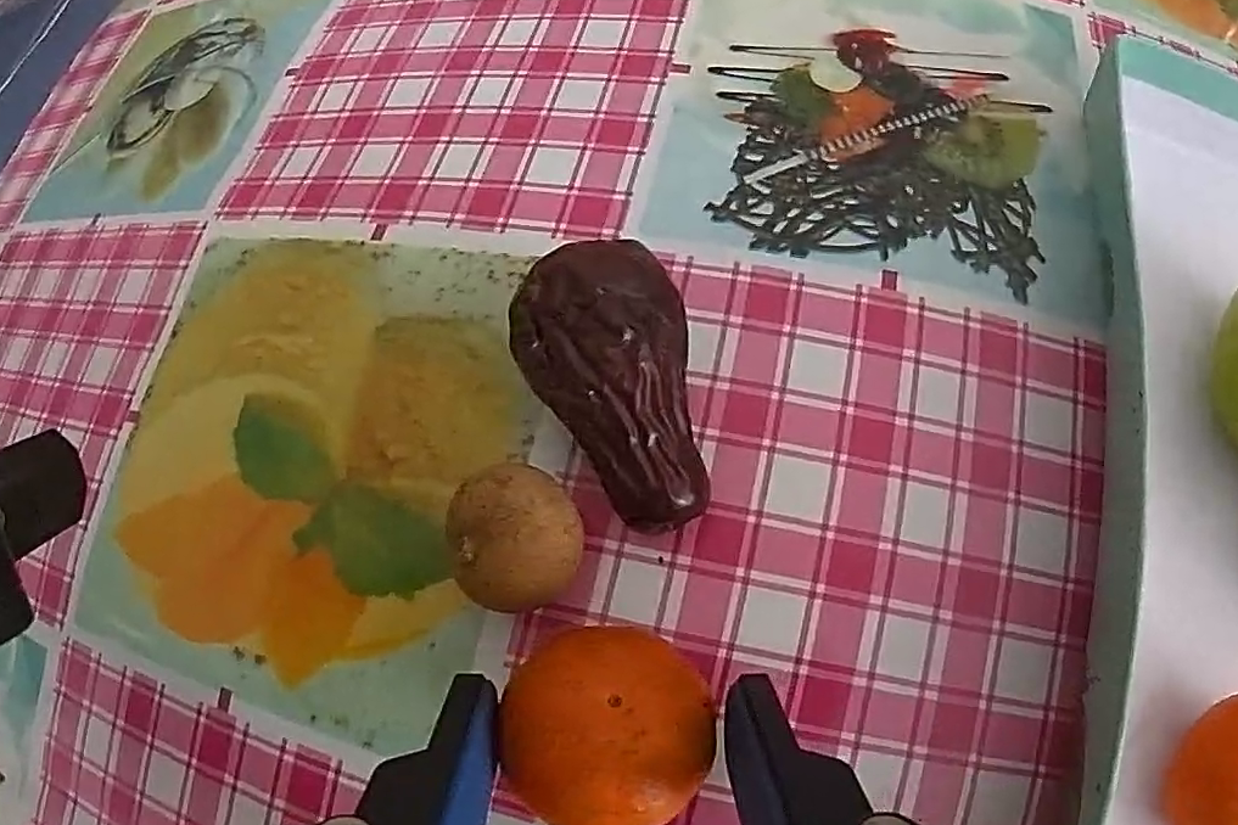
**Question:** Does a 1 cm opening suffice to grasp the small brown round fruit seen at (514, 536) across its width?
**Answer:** Nope

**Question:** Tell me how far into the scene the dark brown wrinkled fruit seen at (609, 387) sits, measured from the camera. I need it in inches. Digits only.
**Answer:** 4.8

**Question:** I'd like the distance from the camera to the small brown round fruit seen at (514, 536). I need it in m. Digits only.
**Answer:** 0.123

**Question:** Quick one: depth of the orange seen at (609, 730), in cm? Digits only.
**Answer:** 10.6

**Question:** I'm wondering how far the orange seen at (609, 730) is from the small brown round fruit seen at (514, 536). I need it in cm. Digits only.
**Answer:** 3.6

